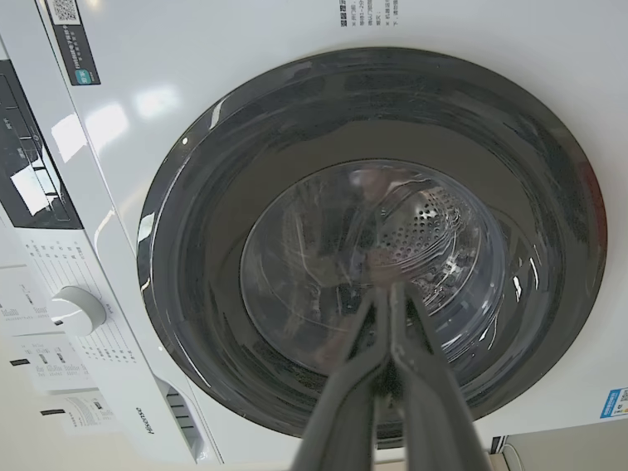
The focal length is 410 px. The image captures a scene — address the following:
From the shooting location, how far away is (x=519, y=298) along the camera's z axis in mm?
474

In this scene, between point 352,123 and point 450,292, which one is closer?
point 352,123

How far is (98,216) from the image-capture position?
0.495 meters

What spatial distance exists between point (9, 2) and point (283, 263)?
0.338 metres

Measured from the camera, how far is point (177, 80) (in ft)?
1.303

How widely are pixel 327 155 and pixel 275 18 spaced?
12.1cm

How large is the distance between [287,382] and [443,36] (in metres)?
0.447

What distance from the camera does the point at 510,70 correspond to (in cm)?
36.3

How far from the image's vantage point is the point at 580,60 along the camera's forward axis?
35.7 cm

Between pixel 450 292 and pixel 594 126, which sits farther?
pixel 450 292

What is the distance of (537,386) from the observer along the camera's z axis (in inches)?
21.87

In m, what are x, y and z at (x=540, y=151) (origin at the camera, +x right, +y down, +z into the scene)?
(0.219, -0.084, 0.373)

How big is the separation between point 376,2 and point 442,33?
6.3 cm

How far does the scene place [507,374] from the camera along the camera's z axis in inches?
20.07

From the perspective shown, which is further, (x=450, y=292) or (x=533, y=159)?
(x=450, y=292)

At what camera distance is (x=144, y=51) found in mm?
389

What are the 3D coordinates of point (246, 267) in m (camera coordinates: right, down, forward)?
(-0.077, 0.038, 0.492)

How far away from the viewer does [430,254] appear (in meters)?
0.522

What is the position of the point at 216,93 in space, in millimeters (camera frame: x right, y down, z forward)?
(-87, -128, 396)

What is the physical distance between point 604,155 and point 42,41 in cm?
54.9

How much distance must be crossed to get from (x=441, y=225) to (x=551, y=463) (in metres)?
1.038
